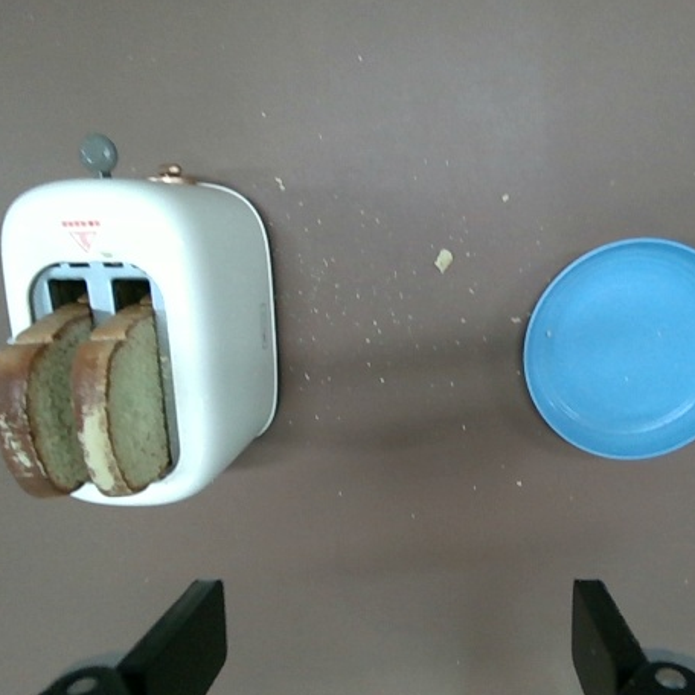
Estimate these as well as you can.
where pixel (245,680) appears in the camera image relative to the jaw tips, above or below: below
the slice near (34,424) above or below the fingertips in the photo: above
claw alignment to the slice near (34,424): 8.5 in left; 0.7 in up
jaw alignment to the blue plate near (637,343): 7.5 in right; 2.1 in up
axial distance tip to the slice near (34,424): 6.5 in
